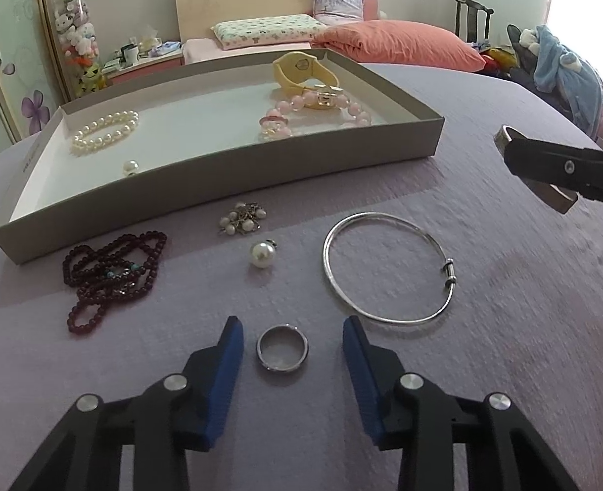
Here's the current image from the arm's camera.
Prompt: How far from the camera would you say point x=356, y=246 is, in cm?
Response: 16.1

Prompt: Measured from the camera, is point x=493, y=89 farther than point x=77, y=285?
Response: yes

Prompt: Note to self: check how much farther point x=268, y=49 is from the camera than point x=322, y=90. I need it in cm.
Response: 116.0

